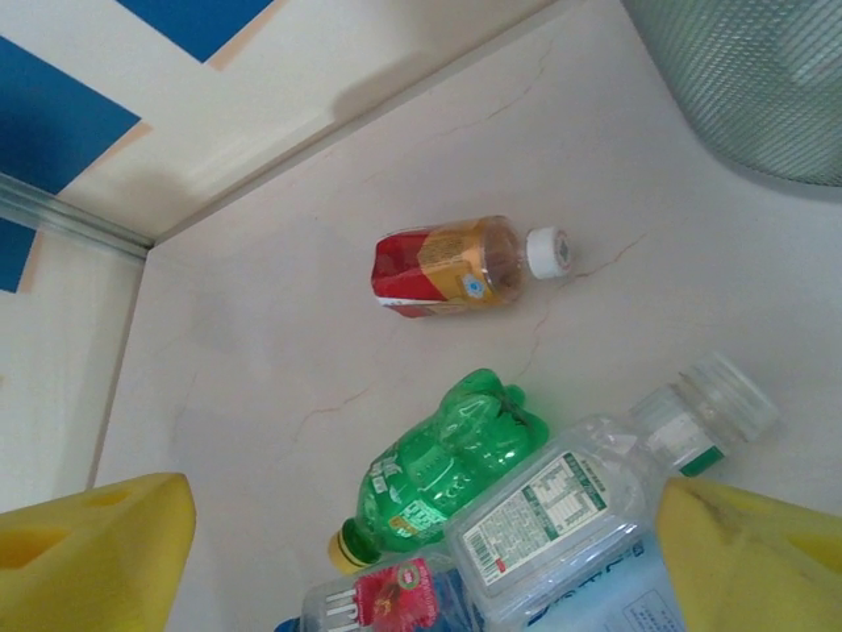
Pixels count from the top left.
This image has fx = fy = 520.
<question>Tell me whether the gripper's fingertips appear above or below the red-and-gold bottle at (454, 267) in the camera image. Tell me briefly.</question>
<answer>In the camera image, the gripper's fingertips are below the red-and-gold bottle at (454, 267).</answer>
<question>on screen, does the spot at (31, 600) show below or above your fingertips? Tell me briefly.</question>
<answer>The spot at (31, 600) appears below the fingertips in the photo.</answer>
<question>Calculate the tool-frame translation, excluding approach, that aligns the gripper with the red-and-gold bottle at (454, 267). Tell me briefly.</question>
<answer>Shift 19 millimetres right and 46 millimetres down.</answer>
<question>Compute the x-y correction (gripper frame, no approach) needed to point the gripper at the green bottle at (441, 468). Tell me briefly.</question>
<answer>Move 10 millimetres right and 128 millimetres down.</answer>
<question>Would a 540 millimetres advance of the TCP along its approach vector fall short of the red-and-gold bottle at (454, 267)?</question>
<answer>no</answer>
